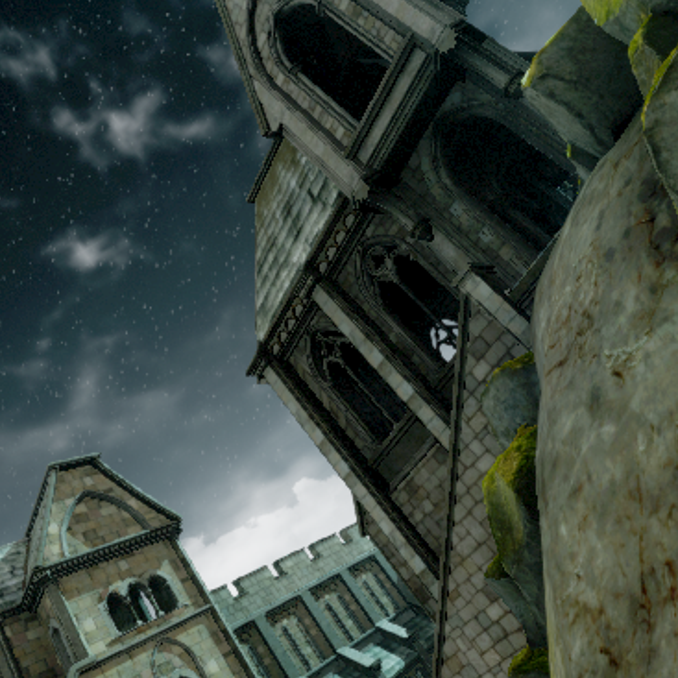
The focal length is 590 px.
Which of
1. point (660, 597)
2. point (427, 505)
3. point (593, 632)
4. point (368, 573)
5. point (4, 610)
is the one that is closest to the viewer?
point (660, 597)

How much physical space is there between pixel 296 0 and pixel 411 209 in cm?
686

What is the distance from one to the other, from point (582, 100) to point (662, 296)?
13.0 ft

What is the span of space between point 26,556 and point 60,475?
14.1 feet

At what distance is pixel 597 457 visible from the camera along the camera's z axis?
556 cm

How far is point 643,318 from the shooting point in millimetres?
5694

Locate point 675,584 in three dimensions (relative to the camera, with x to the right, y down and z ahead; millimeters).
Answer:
(2298, 1700, 4046)

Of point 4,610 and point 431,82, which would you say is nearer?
point 431,82

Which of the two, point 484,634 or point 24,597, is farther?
point 24,597

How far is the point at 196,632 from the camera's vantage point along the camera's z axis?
23385mm

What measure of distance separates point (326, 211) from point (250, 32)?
18.3ft

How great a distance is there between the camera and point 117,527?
82.8 feet

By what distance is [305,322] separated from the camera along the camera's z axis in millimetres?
18759

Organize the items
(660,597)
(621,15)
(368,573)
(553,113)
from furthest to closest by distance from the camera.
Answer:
(368,573) > (553,113) > (621,15) > (660,597)

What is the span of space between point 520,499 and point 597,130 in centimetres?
509

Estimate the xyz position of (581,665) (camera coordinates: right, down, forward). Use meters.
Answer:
(1.95, 2.66, 4.68)

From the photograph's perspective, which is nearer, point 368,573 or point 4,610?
point 4,610

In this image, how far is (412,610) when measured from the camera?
109 feet

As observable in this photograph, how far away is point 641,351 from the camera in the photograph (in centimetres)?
548

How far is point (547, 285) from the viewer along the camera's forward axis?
30.7 feet

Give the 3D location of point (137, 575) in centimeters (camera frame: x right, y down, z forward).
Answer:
(-861, 1011, 2403)

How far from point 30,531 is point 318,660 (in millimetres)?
15449

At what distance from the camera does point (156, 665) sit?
21.6 metres
